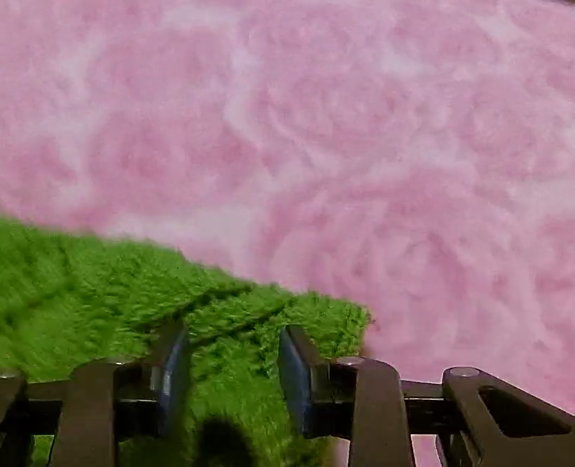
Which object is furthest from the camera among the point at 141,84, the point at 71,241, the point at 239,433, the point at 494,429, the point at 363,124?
the point at 141,84

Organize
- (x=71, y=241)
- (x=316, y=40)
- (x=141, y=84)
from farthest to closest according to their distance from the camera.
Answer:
(x=316, y=40), (x=141, y=84), (x=71, y=241)

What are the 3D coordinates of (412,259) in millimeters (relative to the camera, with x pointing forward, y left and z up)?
(226, -55, -12)

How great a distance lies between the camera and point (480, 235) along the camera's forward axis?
9.41 inches

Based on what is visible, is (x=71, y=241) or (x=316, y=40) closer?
(x=71, y=241)

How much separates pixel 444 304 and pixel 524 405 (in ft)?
0.416

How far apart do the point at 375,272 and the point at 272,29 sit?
295 millimetres

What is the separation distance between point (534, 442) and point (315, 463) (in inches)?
2.87

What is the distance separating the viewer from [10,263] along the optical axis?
161 mm

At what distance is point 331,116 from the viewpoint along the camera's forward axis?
324mm

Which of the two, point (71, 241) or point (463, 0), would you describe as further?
point (463, 0)

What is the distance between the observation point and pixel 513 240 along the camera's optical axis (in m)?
0.236

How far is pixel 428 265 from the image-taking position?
224mm

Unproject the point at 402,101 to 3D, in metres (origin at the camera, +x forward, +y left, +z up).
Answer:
(0.339, -0.079, 0.088)

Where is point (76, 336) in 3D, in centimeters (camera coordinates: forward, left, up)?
(13.9, 6.0, -3.0)

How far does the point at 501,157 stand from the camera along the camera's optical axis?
0.957 ft

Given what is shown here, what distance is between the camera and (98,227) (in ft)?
0.782

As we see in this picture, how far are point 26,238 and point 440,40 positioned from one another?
38.0 centimetres

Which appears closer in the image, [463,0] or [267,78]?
[267,78]

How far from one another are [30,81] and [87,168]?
153 mm

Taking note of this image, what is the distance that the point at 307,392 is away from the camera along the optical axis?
94 mm

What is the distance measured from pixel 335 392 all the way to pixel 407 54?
36.0 cm

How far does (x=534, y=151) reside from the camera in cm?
29.8
